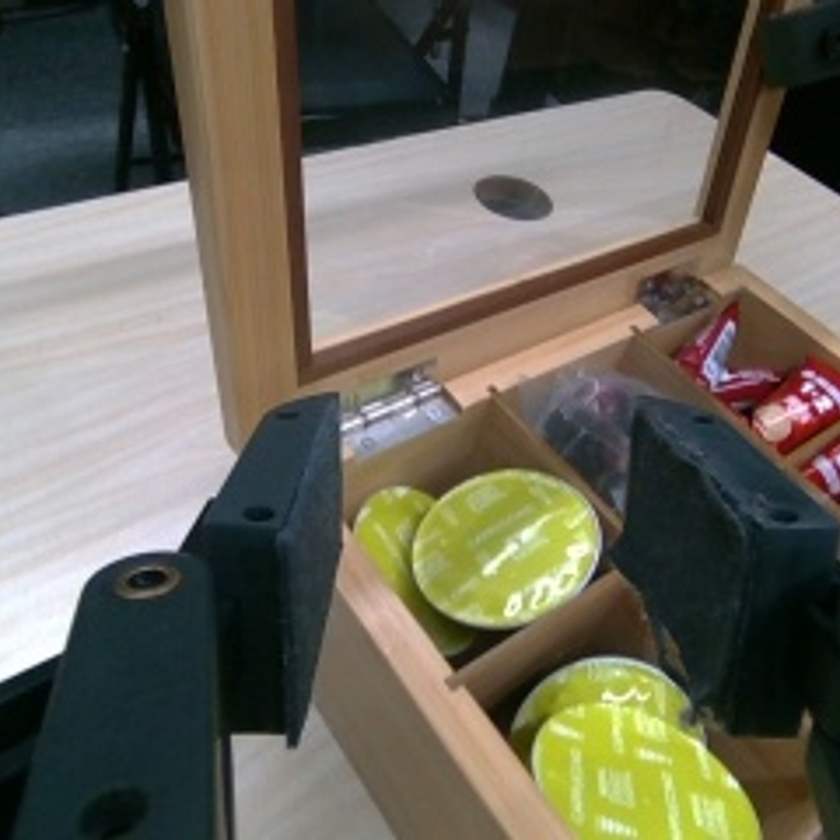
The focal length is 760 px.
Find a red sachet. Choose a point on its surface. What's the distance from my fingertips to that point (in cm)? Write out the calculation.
Where the fingertips would meet: at (488, 470), depth ≈ 11.4 cm
Red sachet: at (817, 393), depth ≈ 27.0 cm
Ahead = object depth − fingertip depth = 27.0 − 11.4 = 15.6 cm
Right of the fingertips ≈ 13.1 cm
Down from the fingertips ≈ -1.7 cm
Distance = √(ahead² + right² + down²) = √(15.6² + 13.1² + (-1.7)²) = 20.4 cm
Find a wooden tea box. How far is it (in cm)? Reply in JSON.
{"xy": [432, 264], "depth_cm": 23.3}
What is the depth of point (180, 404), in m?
0.313
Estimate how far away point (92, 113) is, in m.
1.634
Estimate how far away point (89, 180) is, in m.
1.477
